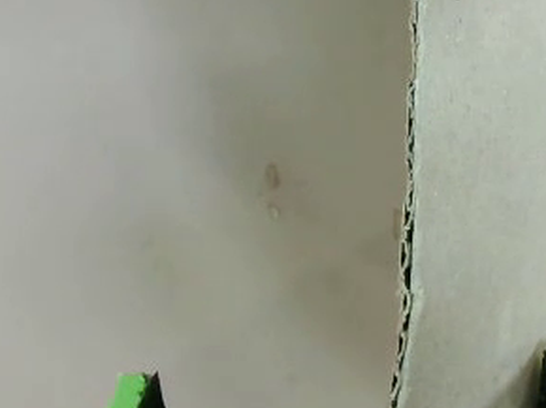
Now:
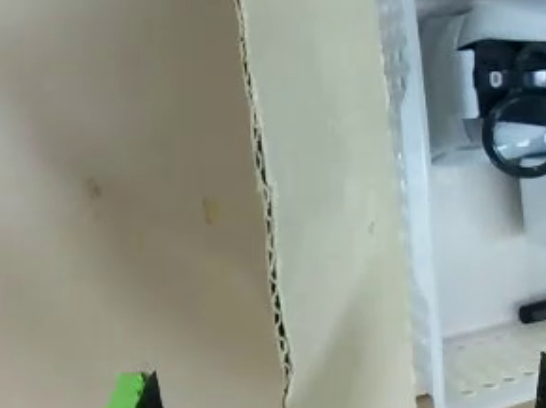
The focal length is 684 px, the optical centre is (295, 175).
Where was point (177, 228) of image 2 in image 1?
[334, 225]
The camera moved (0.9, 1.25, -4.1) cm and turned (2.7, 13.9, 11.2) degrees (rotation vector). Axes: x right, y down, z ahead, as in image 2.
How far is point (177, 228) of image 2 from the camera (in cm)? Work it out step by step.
In image 1: (334, 225)
Lens distortion: small
Without the rotation = (334, 225) rotated by (-2.7, -13.9, -11.2) degrees = (180, 266)
Shift in y = 266 - 228 = 38 px
Pixels from centre = 266 - 175 = 91 px
Depth = (focal length × move down - pixels from centre × move ahead) / shift = (684 × 1.25 - 91 × (-4.1)) / 38 = (855 - (-373.1)) / 38 = 1228.1 / 38 = 32.3 cm
